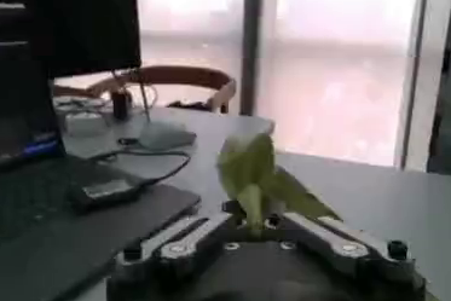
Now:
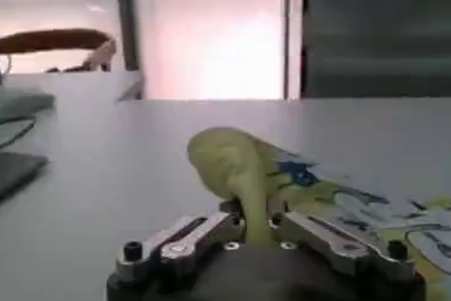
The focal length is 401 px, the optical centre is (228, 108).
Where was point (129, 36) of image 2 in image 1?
[248, 80]
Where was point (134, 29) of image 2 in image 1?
[254, 74]
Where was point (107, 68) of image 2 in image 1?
[225, 108]
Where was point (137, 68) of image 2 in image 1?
[251, 112]
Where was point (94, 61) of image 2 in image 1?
[216, 100]
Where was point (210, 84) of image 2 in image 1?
[322, 136]
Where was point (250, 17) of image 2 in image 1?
[373, 74]
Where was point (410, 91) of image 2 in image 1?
out of view
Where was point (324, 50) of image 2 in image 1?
out of view
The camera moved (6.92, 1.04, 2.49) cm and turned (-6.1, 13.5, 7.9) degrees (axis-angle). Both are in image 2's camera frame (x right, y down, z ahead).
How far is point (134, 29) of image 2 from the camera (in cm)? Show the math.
In image 1: (254, 74)
Lens distortion: small
Corrected for the turn = (254, 74) rotated by (6.1, -13.5, -7.9) degrees = (151, 33)
Disparity in x = 151 − 134 = 17 px
Pixels from centre = 151 − 228 = -77 px
Depth = (focal length × move right − pixels from centre × move ahead) ÷ disparity = (401 × 6.92 − (-77) × 2.49) ÷ 17 = (2774.92 − (-191.73)) ÷ 17 = 2966.65 ÷ 17 = 174.5 cm
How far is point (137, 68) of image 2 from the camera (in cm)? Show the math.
In image 1: (251, 112)
Lens distortion: small
Corrected for the turn = (251, 112) rotated by (6.1, -13.5, -7.9) degrees = (153, 72)
Disparity in x = 153 − 137 = 16 px
Pixels from centre = 153 − 228 = -75 px
Depth = (focal length × move right − pixels from centre × move ahead) ÷ disparity = (401 × 6.92 − (-75) × 2.49) ÷ 16 = (2774.92 − (-186.75)) ÷ 16 = 2961.67 ÷ 16 = 185.1 cm
